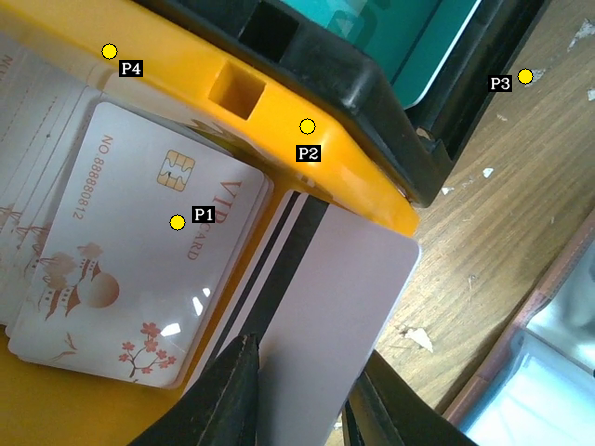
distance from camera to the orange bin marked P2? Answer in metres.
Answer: 0.055 meters
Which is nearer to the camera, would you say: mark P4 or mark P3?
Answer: mark P4
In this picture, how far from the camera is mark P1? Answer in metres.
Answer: 0.113 meters
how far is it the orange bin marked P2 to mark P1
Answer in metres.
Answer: 0.071 meters
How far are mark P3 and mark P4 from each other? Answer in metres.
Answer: 0.144 meters
